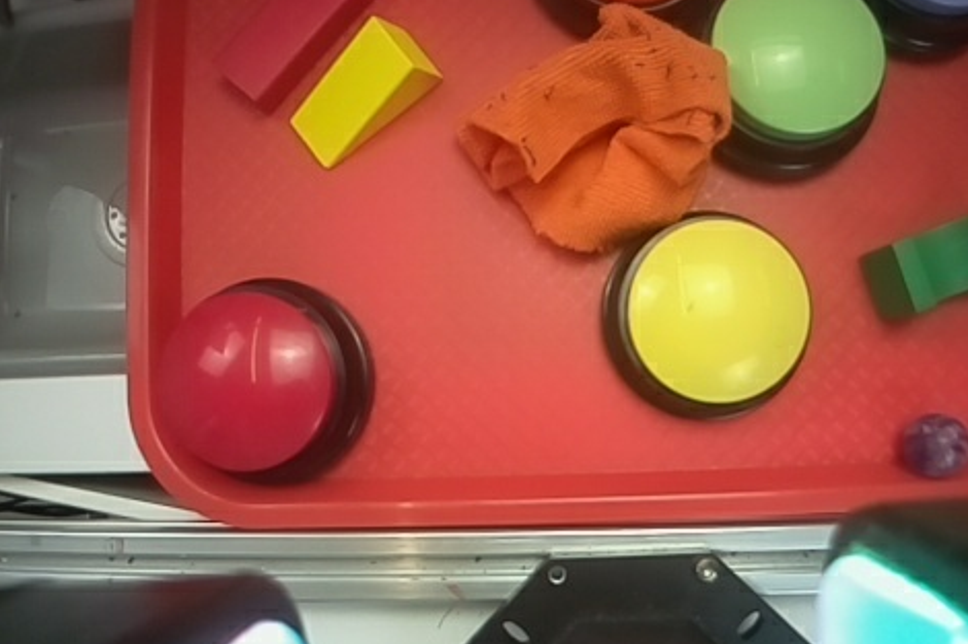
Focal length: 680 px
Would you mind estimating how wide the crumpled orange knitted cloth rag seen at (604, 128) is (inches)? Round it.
4
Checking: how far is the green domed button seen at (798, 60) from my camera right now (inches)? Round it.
10
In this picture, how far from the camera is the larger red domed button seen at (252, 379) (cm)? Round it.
26
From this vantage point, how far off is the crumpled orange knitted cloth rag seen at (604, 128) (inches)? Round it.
11
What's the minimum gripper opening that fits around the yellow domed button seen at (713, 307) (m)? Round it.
0.08
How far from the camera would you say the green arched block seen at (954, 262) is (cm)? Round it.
28
